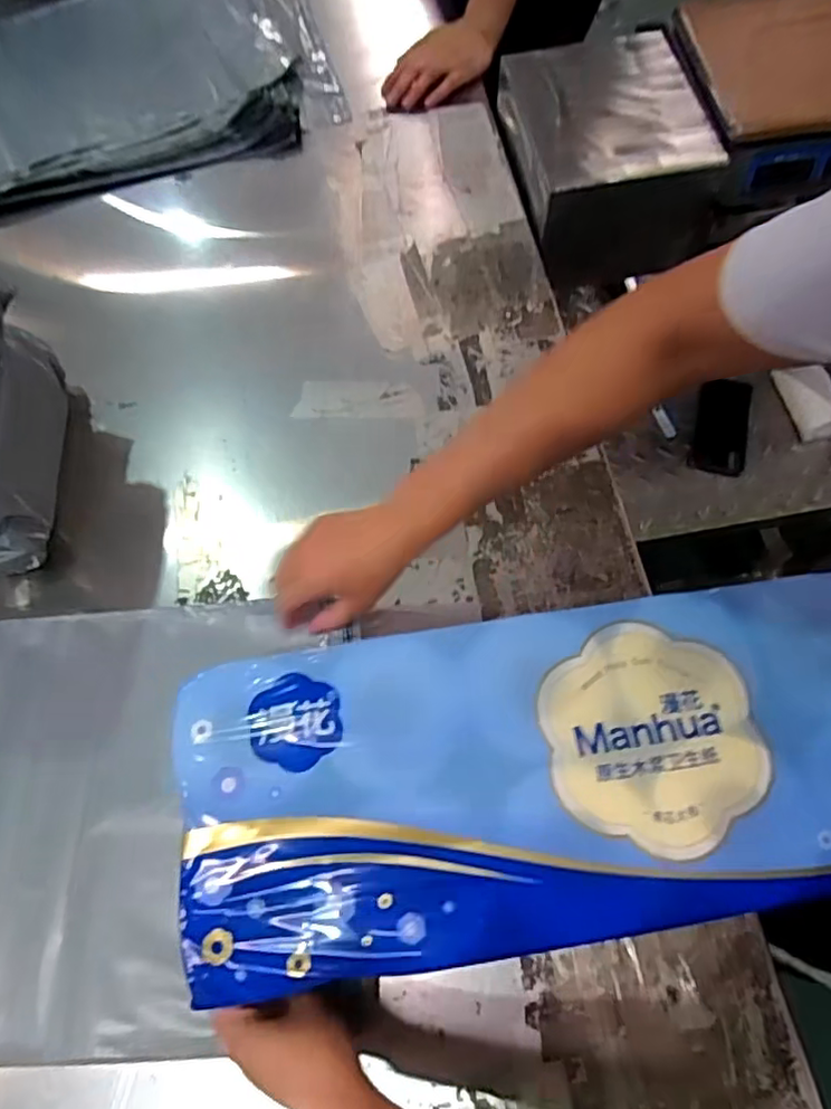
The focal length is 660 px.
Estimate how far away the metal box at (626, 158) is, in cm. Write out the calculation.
Edges: (584, 42), (655, 272)
True span ≈ 28.6 cm
Apparent span = √((655 - 584)² + (272 - 42)²) = 241 px
Distance from the camera = focal length · true span / apparent span = 660 · 28.6 / 241 = 78.3 cm
